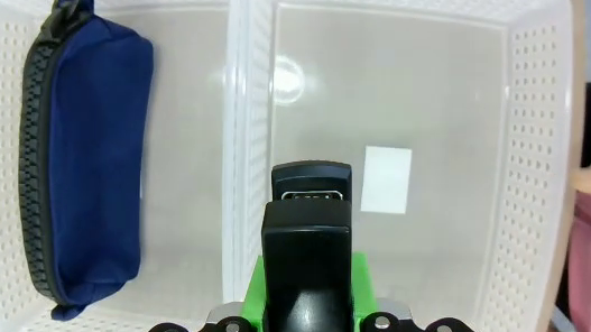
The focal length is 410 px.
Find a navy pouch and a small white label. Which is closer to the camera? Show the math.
Navy pouch: at (89, 66), depth: about 22.7 cm
Small white label: at (386, 178), depth: about 30.5 cm
Comparison: 22.7 < 30.5
Closer: navy pouch
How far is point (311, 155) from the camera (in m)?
0.30
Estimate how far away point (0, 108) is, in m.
0.26
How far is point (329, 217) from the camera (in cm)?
12.1
